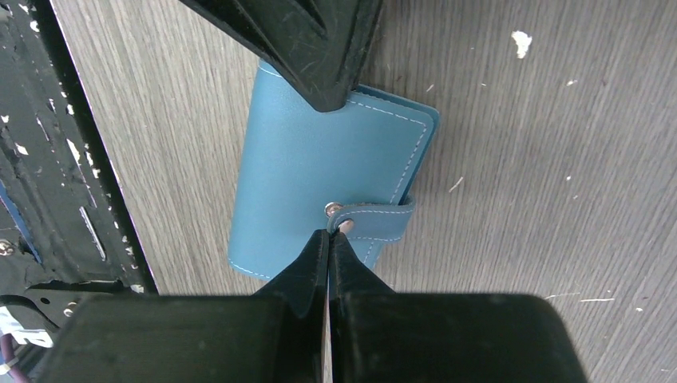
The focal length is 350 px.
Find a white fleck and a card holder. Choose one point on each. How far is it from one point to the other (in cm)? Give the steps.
White fleck: at (523, 39), depth ≈ 13.2 cm
Card holder: at (339, 157), depth ≈ 14.0 cm
Difference in the image plane ≈ 8.4 cm
Depth difference = 14.0 − 13.2 = 0.8 cm
Distance = √(difference in the image plane² + depth difference²) = √(8.4² + 0.8²) = 8.4 cm
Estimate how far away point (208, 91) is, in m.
0.154
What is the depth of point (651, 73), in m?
0.134
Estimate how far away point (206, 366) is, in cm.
3.0
